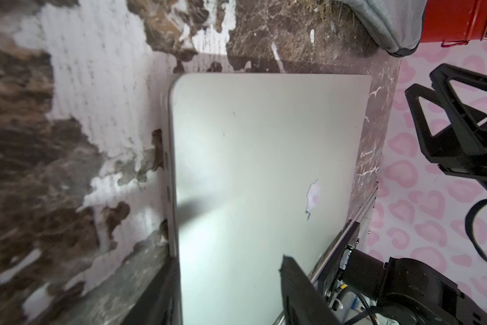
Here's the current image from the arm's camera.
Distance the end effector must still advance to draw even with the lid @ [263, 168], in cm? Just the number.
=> 5.7
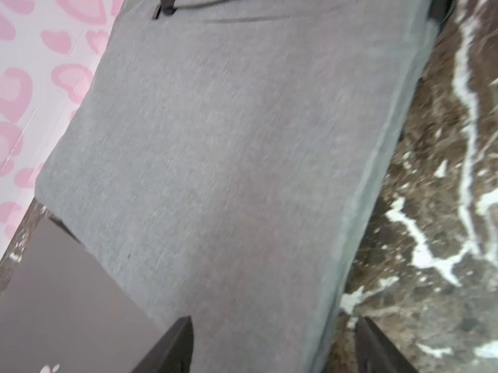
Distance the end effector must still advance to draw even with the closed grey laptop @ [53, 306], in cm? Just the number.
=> 11.0
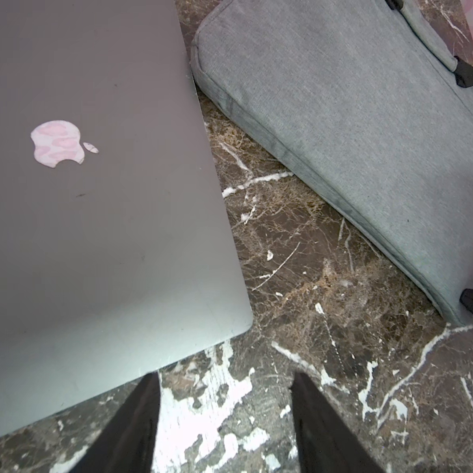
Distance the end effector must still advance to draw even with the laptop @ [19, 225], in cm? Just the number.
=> 8.3
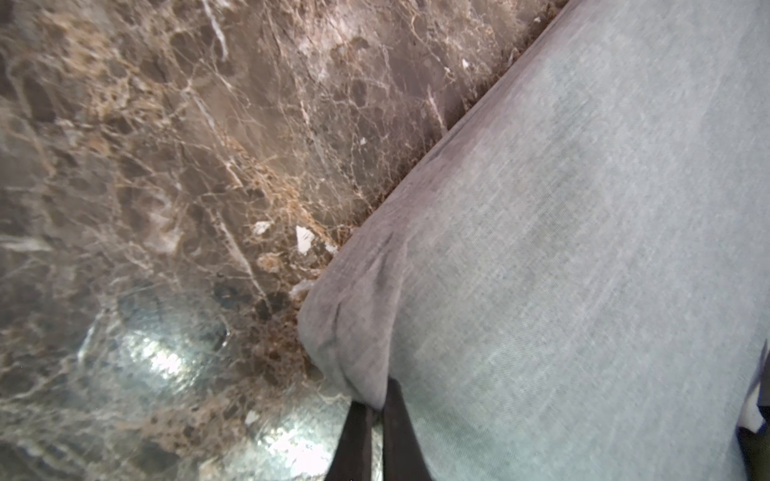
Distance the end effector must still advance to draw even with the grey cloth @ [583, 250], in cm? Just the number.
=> 4.1
